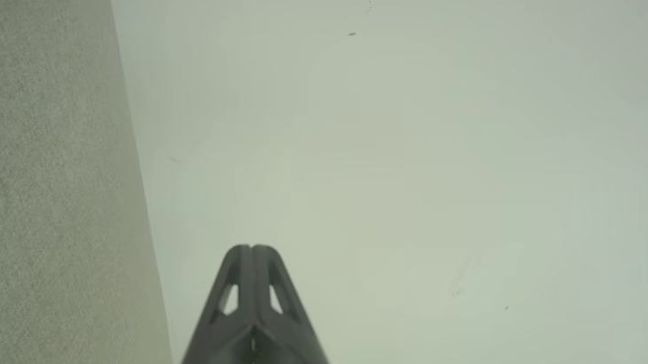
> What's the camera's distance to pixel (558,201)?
24.8 in
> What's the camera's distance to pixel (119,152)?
14.2 in
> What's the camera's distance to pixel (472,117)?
23.1 in
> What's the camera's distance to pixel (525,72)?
22.6 in
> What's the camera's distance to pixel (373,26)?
21.8 in
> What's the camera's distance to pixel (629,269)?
26.5 in
